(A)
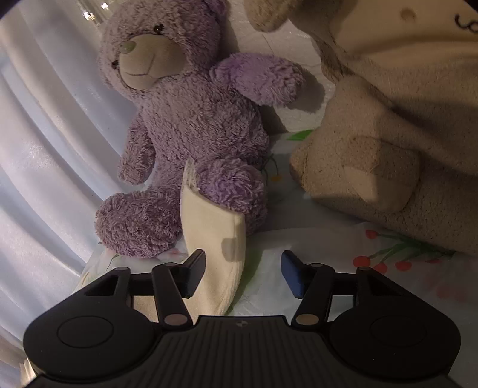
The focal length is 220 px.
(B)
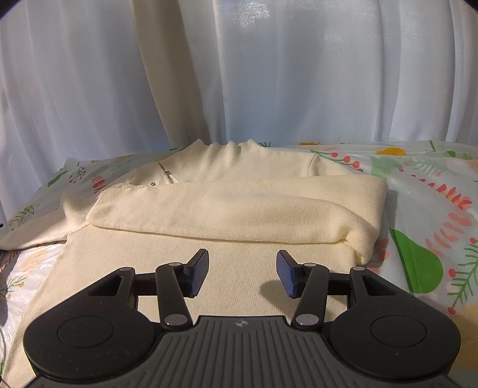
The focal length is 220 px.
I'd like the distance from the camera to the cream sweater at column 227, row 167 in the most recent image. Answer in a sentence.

It's 35.1cm away.

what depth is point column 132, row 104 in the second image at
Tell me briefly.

About 43.5cm.

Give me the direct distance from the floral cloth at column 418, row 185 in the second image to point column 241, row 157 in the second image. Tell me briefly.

27.6cm or so.

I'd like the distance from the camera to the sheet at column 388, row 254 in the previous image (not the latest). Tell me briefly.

Close to 12.7cm.

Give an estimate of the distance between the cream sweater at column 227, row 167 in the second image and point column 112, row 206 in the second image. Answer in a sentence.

They're about 20.0cm apart.

